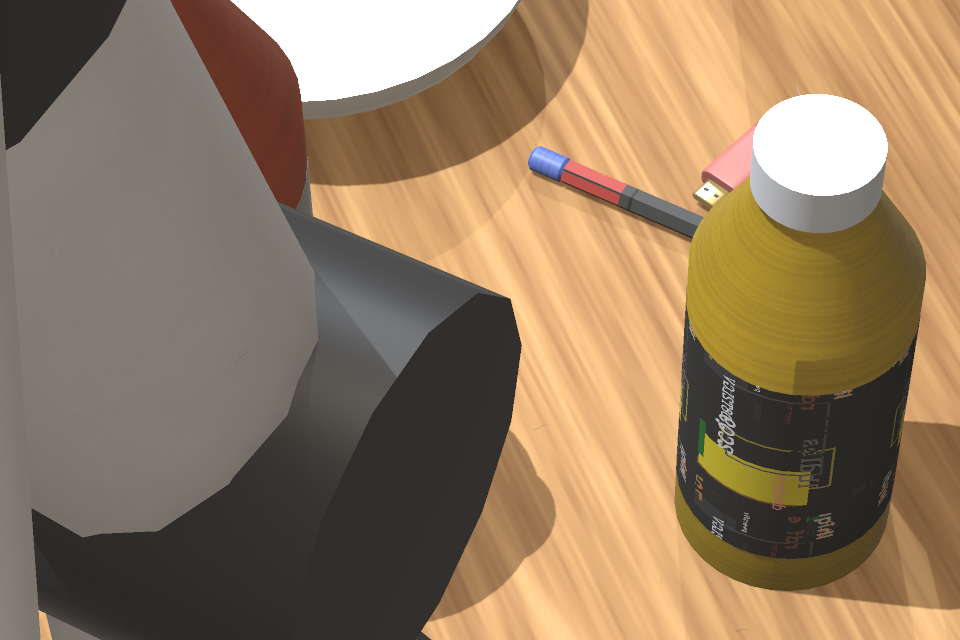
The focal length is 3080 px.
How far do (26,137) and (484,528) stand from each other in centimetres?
38.8

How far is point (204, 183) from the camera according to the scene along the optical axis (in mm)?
477

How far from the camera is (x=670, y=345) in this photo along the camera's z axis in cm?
83.0

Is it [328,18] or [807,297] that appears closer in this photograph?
[807,297]

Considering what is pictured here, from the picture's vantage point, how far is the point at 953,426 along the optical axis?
2.666 feet

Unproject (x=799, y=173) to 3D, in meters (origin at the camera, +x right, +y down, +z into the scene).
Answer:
(0.071, -0.032, 0.682)

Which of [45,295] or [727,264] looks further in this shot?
[727,264]

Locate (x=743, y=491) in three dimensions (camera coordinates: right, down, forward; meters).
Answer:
(0.064, 0.042, 0.752)

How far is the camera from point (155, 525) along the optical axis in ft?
1.795

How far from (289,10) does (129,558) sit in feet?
1.224

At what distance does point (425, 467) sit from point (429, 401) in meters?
0.018

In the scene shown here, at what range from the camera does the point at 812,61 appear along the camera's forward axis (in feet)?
2.927

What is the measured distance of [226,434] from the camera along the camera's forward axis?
52.9 cm

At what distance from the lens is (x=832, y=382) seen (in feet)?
2.335

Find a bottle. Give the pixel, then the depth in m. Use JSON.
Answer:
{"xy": [798, 353], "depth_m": 0.704}

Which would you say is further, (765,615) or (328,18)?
(328,18)

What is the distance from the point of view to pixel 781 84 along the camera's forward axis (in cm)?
88.7

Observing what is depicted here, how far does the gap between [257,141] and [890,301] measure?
0.494 feet
